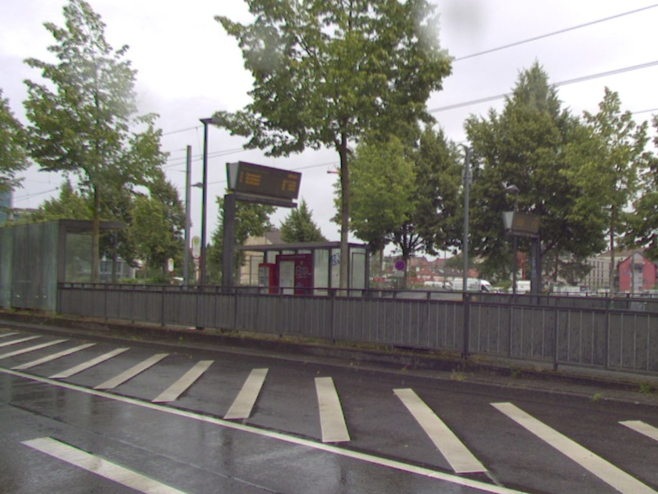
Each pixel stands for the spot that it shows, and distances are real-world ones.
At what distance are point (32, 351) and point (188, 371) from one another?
17.1ft

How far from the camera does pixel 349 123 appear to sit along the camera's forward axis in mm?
10895

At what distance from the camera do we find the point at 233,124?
12.8 metres

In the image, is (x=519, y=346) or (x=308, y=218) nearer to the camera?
(x=519, y=346)

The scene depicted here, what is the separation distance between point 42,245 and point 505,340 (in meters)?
16.4

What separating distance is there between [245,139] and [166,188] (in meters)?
53.6

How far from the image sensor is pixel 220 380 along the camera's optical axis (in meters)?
13.7

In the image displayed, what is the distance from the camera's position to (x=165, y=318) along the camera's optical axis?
50.7ft

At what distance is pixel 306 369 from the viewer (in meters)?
10.6

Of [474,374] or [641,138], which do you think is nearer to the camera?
[474,374]

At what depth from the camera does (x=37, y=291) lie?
69.9 ft

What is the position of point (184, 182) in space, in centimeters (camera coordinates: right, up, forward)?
(-773, 339, 3797)

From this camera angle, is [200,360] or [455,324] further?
[200,360]

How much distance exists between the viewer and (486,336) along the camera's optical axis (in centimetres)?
892

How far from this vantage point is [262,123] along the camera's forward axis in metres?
13.1

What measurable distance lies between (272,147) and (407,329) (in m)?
4.92

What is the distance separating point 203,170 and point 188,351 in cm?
382

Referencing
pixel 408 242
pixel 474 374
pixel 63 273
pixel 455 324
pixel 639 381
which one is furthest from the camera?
pixel 408 242

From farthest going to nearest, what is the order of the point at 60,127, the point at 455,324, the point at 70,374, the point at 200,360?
1. the point at 60,127
2. the point at 200,360
3. the point at 70,374
4. the point at 455,324

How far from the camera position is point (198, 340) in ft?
46.0

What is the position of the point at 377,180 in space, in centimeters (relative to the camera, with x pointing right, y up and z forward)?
(197, 254, 2632)

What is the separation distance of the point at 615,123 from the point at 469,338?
13593 mm

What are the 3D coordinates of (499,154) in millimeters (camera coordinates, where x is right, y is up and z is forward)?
(8928, 4708, 33888)
